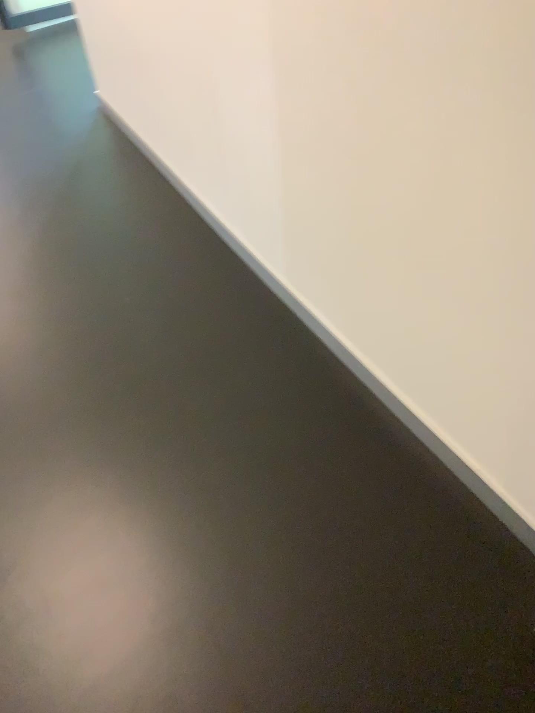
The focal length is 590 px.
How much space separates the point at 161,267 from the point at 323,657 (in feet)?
5.14

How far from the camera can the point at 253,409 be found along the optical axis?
176 centimetres

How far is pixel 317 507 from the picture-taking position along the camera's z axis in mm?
1507

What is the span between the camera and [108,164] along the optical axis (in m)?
3.04

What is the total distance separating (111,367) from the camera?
1.96m

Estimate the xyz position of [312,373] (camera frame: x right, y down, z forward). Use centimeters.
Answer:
(14, 6, 185)

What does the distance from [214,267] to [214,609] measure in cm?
133

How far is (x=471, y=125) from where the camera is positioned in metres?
1.02

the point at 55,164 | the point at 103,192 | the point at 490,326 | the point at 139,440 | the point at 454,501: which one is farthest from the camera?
the point at 55,164

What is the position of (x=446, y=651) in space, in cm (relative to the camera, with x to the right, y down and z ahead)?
(37, 62, 123)

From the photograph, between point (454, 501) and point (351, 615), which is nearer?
point (351, 615)

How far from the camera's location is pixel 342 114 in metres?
1.35

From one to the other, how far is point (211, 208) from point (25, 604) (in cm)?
166

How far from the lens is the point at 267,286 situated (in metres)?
2.17

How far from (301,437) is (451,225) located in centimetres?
75

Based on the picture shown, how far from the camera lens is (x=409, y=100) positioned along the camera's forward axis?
3.70 ft

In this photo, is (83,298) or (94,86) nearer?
(83,298)

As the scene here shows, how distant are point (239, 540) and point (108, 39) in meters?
2.61

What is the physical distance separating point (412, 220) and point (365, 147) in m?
0.20

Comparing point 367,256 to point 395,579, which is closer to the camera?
point 395,579

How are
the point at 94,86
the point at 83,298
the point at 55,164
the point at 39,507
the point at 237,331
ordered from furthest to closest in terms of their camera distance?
the point at 94,86
the point at 55,164
the point at 83,298
the point at 237,331
the point at 39,507

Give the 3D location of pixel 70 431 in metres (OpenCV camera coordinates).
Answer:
(-0.60, 0.23, 1.77)

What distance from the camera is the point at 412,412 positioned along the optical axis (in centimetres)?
161
